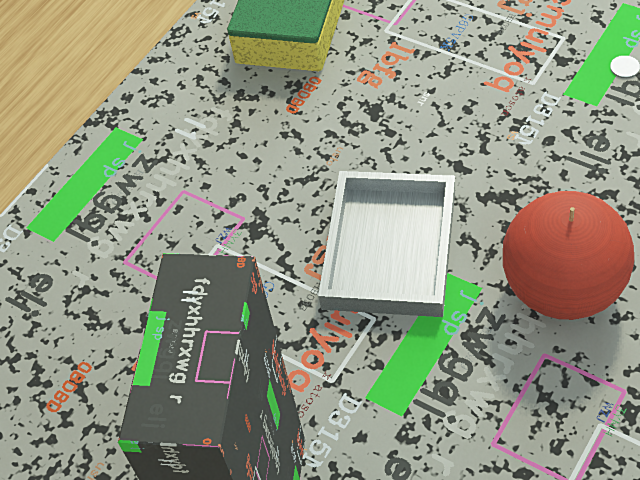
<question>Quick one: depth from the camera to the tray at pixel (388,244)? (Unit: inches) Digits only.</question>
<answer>29.4</answer>
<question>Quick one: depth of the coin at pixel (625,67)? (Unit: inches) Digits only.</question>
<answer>32.0</answer>
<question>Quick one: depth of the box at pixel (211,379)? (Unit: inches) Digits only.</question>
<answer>19.2</answer>
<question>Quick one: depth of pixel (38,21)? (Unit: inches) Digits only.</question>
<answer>76.2</answer>
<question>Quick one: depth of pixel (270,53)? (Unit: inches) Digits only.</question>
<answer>33.1</answer>
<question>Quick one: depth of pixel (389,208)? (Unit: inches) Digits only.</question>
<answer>30.0</answer>
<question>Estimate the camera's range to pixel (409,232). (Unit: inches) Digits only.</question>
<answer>29.5</answer>
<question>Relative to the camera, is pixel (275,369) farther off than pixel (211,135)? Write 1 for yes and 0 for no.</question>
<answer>0</answer>
